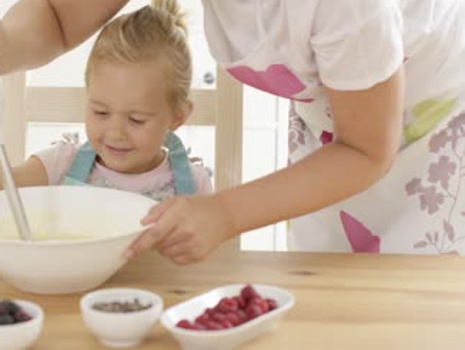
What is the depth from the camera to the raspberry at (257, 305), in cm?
166.7
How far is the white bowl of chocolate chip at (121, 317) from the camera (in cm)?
163.6
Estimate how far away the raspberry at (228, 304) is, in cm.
166.1
